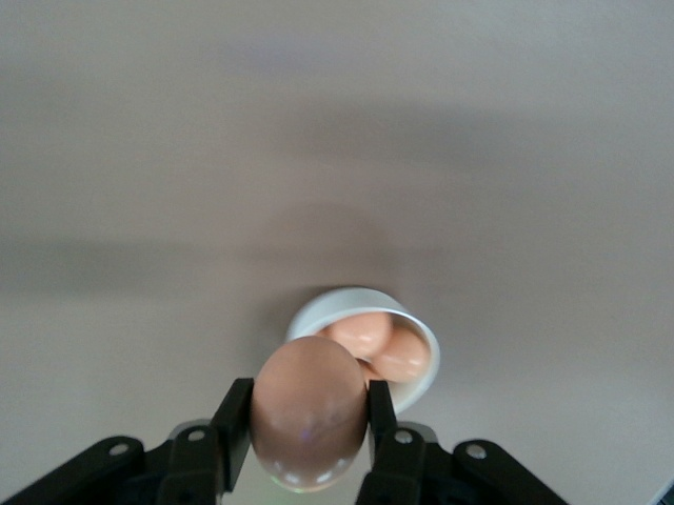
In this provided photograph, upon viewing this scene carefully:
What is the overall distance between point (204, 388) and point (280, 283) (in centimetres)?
11.9

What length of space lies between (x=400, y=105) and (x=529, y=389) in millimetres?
331

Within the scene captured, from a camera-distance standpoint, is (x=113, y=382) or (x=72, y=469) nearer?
(x=72, y=469)

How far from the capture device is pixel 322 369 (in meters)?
0.142

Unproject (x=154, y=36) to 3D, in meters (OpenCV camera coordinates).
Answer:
(-0.099, -0.116, 0.215)

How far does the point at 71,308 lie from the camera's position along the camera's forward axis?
28.1cm

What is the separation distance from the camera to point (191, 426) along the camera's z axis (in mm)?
120

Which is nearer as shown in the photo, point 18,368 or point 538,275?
point 18,368

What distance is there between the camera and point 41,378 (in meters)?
0.303

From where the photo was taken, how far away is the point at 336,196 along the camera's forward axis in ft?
0.916

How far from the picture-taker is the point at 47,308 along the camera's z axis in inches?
10.94

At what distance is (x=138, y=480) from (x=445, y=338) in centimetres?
30.0

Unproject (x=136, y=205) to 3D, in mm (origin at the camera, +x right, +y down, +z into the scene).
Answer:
(-128, -31, 256)

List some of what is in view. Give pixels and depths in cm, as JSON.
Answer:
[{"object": "orange-brown egg", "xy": [308, 408], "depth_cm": 13.2}, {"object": "bowl", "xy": [339, 301], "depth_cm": 29.7}]

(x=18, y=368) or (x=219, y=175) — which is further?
(x=18, y=368)

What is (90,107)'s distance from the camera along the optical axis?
0.225 meters

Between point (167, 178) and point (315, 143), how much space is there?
94mm

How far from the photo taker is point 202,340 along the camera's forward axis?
31.6cm
